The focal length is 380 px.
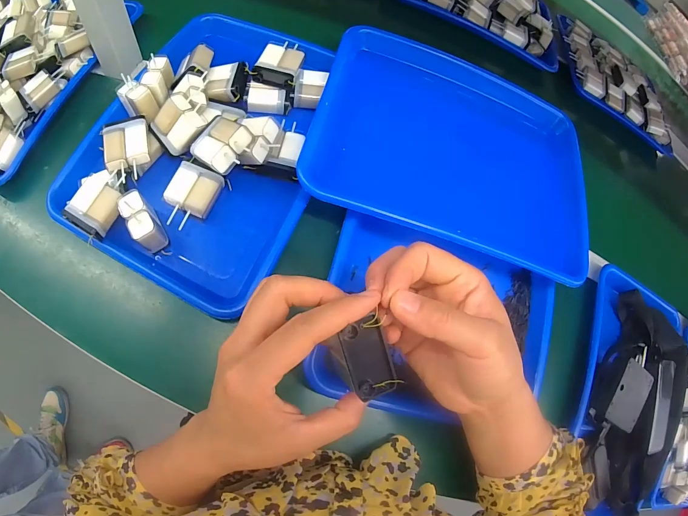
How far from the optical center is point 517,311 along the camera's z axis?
382 millimetres

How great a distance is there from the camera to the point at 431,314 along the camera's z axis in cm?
18.4

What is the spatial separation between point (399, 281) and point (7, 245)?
1.338ft

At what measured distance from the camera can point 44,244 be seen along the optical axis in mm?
300

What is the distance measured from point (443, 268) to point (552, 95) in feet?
2.05

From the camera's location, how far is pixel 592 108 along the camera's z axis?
0.61m

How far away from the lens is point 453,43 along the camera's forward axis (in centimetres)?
58.7

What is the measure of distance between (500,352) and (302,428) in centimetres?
11.3

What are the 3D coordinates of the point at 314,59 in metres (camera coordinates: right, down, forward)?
(-0.029, -0.233, 0.396)

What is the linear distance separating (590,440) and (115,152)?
2.000 feet

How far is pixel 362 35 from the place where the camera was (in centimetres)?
38.0

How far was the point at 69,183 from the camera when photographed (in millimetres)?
298

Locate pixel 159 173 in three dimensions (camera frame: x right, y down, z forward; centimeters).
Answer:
(-18.2, -8.4, 33.4)

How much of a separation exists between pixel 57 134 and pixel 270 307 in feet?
1.28

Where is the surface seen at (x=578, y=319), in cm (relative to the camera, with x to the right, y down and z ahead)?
(30.2, 8.0, 40.4)

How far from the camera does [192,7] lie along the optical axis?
0.56 m

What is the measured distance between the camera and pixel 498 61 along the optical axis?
1.932ft
